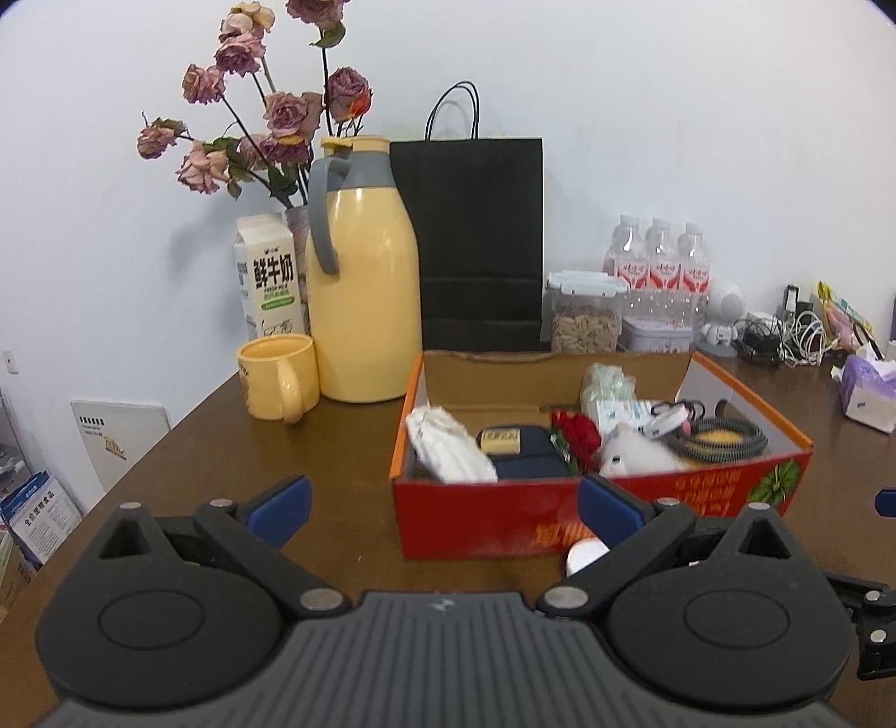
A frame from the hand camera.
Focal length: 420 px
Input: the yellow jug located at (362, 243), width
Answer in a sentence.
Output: The span of the yellow jug located at (362, 243) from edge to edge is 132 millimetres.
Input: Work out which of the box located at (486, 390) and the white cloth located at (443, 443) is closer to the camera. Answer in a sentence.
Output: Of the box located at (486, 390) and the white cloth located at (443, 443), nearest the camera position is the white cloth.
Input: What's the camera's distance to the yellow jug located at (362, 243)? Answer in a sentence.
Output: Measured from the camera, the yellow jug located at (362, 243) is 436 millimetres away.
